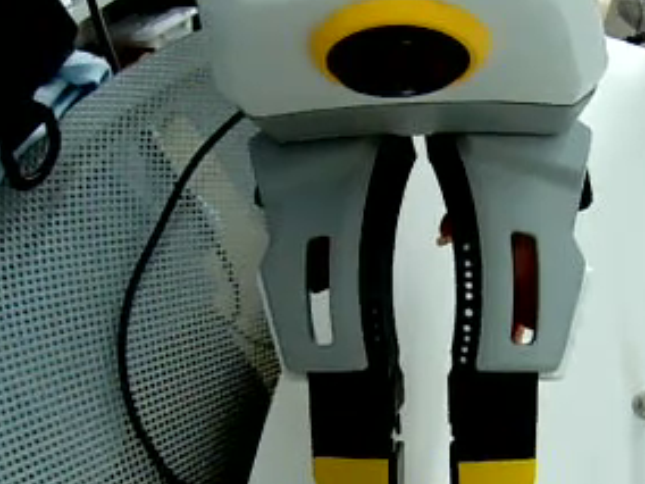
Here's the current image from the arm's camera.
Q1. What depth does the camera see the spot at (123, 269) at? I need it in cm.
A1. The depth is 22.5 cm.

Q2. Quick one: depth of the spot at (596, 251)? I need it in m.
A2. About 0.296 m from the camera.

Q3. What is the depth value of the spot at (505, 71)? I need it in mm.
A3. The spot at (505, 71) sits about 75 mm away.

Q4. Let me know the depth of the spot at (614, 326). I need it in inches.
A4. Close to 9.9 in.

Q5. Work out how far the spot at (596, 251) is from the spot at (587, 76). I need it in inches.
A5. I get 10.5 in.

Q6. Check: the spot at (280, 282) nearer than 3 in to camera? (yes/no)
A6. No

